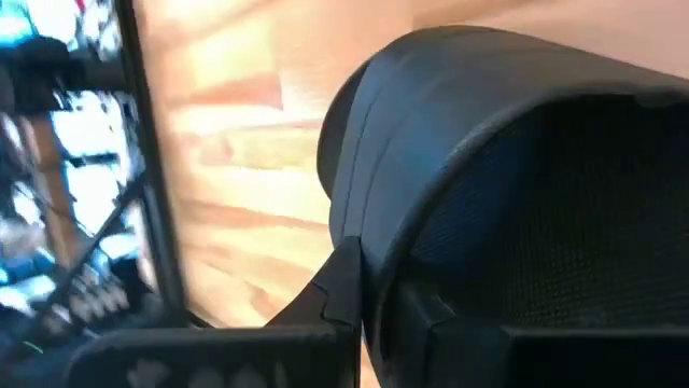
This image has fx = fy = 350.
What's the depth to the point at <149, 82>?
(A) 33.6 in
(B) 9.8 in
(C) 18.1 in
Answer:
C
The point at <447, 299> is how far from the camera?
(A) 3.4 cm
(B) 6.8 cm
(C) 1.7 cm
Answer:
B
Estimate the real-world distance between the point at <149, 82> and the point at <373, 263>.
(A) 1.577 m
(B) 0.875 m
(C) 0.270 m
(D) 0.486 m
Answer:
D
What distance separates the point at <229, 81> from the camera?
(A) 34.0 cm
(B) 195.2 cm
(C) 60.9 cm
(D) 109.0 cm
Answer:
A
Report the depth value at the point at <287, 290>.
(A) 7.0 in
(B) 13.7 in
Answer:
B
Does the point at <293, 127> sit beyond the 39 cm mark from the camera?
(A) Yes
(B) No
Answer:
B
